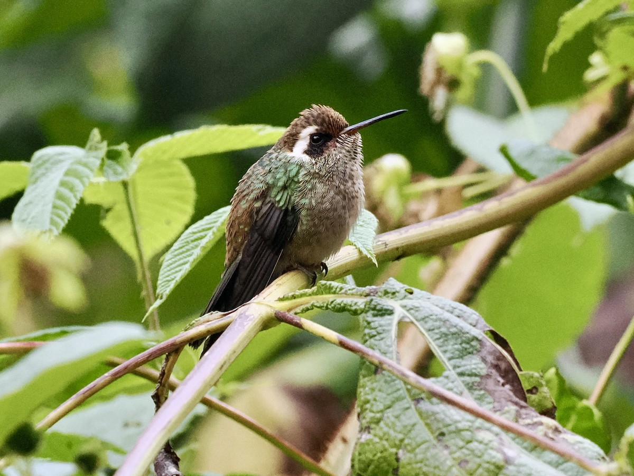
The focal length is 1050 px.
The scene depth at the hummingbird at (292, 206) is 269 millimetres.
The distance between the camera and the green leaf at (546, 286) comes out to 318 millimetres.
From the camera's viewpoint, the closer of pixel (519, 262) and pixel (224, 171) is pixel (519, 262).
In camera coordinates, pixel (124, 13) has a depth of 330 millimetres.
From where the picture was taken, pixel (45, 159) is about 218 millimetres away.
